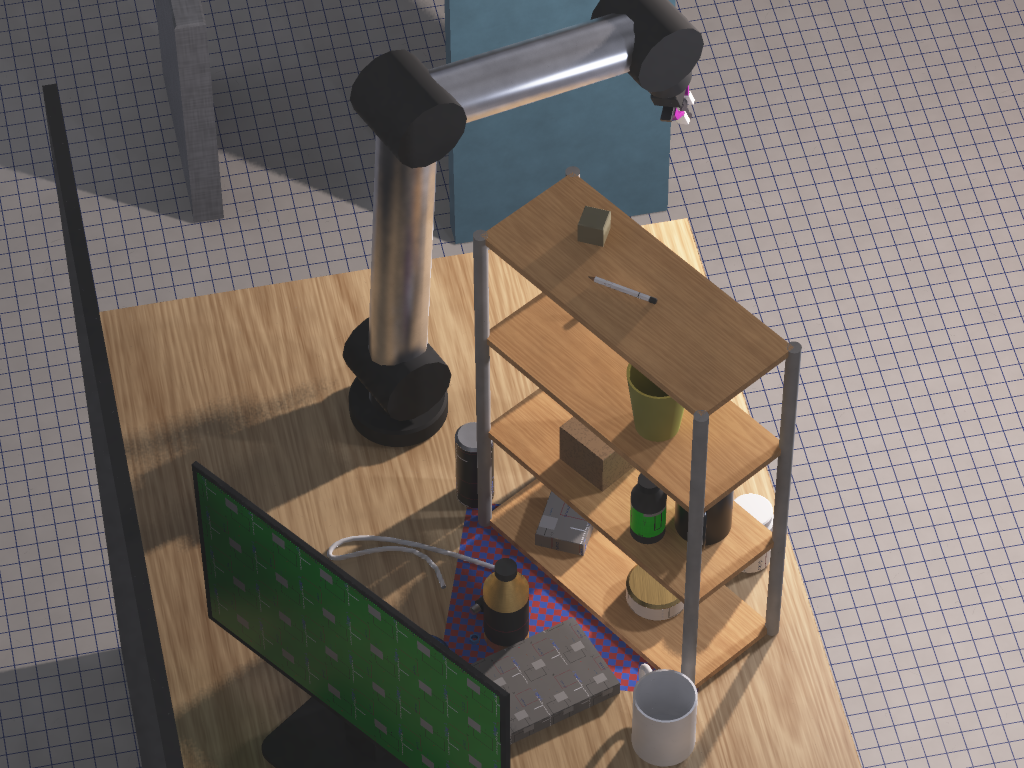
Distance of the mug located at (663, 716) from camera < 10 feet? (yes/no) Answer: no
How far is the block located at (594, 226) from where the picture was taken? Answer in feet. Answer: 16.2 feet
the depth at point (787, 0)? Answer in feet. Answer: 23.8 feet
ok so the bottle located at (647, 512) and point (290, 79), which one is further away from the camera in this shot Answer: point (290, 79)
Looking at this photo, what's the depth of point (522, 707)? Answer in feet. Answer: 17.1 feet
